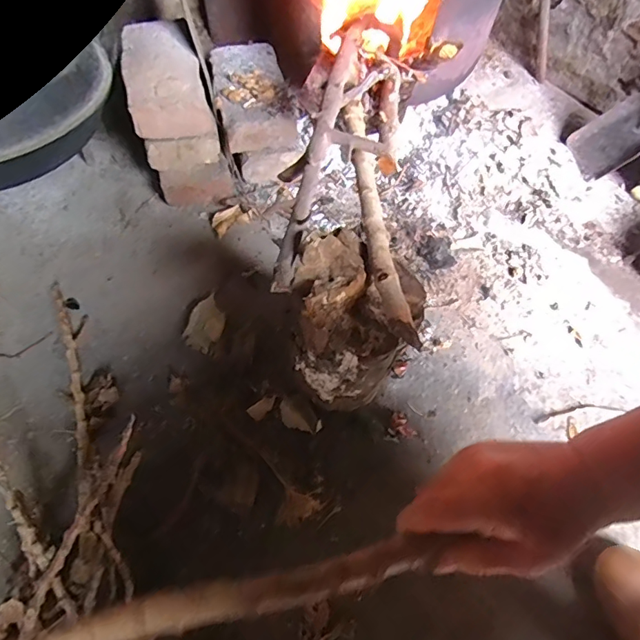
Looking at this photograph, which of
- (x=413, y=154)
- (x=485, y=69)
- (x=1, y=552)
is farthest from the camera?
(x=485, y=69)

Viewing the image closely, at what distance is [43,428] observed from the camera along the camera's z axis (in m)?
0.582

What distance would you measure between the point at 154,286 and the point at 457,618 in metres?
0.576

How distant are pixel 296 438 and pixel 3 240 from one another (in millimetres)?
559

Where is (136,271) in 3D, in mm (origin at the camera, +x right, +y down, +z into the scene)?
(-281, -74, 704)

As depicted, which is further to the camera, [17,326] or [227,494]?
[17,326]

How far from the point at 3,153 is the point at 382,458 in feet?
1.952

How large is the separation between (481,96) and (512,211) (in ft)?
1.053

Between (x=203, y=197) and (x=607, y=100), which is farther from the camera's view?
(x=607, y=100)

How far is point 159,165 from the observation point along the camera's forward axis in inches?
28.10

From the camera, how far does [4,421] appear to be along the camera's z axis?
58.0cm

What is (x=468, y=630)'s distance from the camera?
0.495 metres

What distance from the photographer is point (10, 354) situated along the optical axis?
62.8 centimetres

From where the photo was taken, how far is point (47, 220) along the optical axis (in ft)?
2.441

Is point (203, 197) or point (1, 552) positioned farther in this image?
point (203, 197)

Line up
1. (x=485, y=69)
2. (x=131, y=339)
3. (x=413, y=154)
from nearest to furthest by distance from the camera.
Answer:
(x=131, y=339), (x=413, y=154), (x=485, y=69)

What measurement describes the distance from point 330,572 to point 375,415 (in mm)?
337

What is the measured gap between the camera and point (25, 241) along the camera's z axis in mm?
723

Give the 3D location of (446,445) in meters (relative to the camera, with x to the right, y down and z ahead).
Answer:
(0.165, 0.163, 0.602)

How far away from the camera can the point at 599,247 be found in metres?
0.781

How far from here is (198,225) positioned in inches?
29.47

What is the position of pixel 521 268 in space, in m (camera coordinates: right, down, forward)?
(0.326, -0.083, 0.744)

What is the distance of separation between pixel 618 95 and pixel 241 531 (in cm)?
100.4
